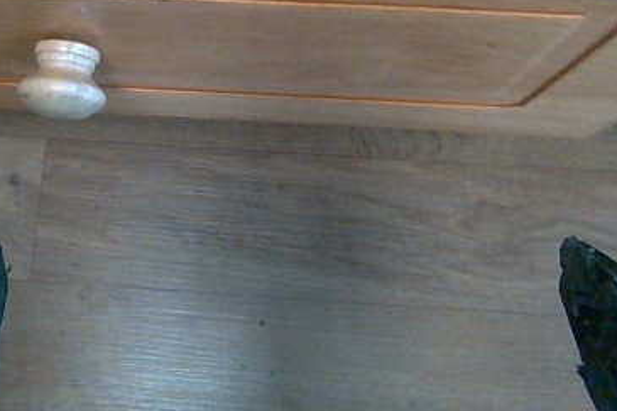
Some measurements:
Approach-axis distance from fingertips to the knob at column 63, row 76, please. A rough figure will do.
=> Looks like 4 in.
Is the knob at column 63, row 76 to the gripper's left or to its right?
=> Pretty sure it's left.
